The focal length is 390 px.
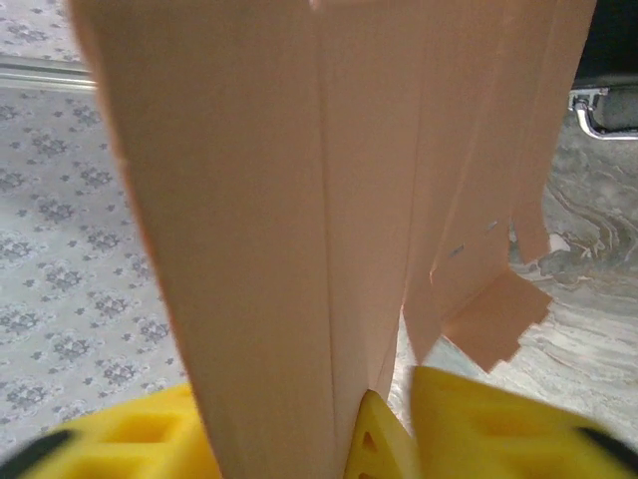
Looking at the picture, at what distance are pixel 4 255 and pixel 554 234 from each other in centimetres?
76.6

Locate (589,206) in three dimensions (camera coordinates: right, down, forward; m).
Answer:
(0.233, -0.029, 0.334)

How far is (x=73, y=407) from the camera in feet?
2.047

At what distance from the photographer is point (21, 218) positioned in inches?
24.91

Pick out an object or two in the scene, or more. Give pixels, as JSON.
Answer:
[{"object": "creased card", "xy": [299, 200]}]

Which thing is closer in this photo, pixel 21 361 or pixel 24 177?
pixel 21 361

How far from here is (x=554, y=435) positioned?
0.061 meters

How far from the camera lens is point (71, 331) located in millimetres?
640

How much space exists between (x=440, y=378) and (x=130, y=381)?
0.717 meters

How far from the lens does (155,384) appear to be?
68.5cm

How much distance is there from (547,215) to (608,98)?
0.108 meters

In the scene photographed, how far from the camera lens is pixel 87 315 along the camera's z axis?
65.4 centimetres

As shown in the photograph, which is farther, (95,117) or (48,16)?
(95,117)

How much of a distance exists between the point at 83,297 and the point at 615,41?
0.755m

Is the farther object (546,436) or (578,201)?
(578,201)

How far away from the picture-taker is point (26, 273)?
62.4 cm

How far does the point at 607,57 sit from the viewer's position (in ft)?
0.845

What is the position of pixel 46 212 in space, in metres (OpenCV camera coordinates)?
(-0.463, -0.047, 0.651)
